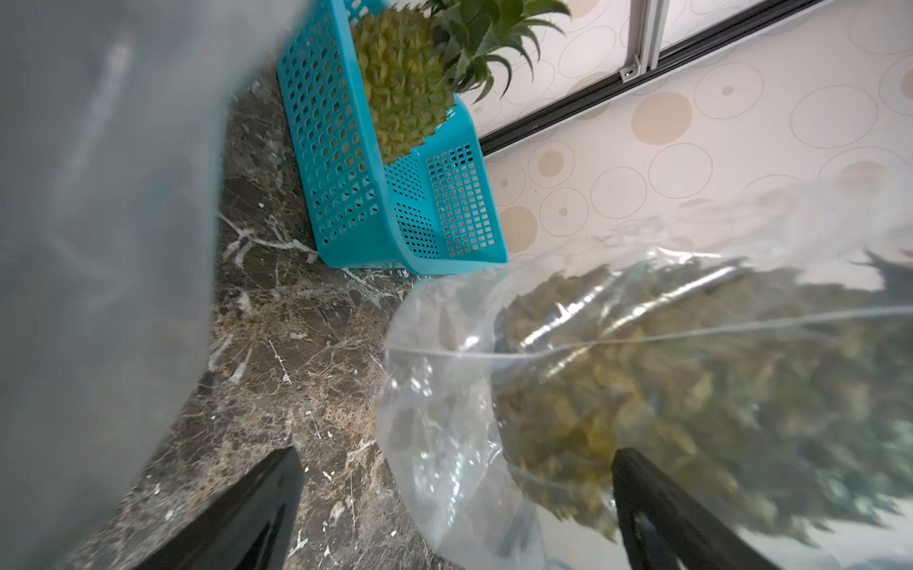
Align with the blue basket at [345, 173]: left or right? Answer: Left
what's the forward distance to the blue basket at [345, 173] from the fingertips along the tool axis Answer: 198 mm
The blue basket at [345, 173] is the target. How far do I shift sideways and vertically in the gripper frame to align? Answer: 83 mm to the left; 48 mm up
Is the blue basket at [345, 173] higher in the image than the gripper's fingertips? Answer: Yes
